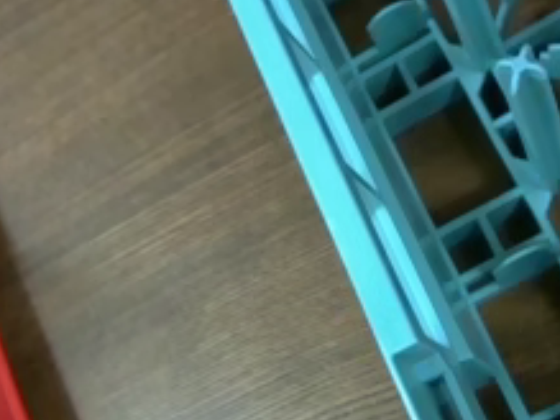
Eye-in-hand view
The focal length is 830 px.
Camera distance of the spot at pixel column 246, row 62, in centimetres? Around 36.5 centimetres.
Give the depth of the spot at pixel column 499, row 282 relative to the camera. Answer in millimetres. Around 275 millimetres.
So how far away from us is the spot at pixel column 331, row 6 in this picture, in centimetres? Around 34.5 centimetres.
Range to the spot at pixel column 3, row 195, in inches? Around 15.8 inches.
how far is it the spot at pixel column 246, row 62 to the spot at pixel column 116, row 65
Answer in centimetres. Around 7.0 centimetres.
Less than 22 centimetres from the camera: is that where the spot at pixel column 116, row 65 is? No.
